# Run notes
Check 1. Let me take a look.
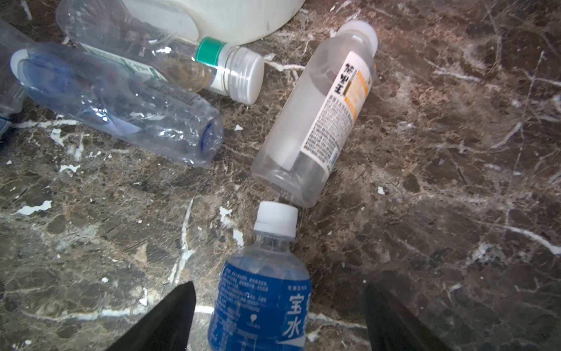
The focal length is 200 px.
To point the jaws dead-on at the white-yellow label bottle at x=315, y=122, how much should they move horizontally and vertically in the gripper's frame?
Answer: Right: 2.8 cm and up: 6.1 cm
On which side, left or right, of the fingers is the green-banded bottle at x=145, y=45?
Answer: Left
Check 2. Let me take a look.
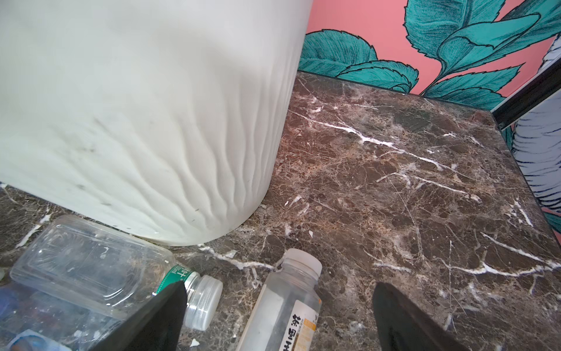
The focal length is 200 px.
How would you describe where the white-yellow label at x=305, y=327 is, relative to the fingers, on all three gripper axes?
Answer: Right: 2.4 cm, down: 8.6 cm and forward: 3.2 cm
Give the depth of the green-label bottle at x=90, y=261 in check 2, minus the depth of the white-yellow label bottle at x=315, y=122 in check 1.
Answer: 3.1 cm
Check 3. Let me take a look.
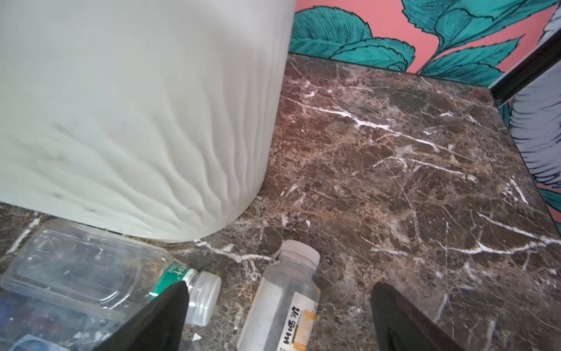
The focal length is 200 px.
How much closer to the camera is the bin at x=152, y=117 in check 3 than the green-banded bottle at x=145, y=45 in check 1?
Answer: 8.4 cm
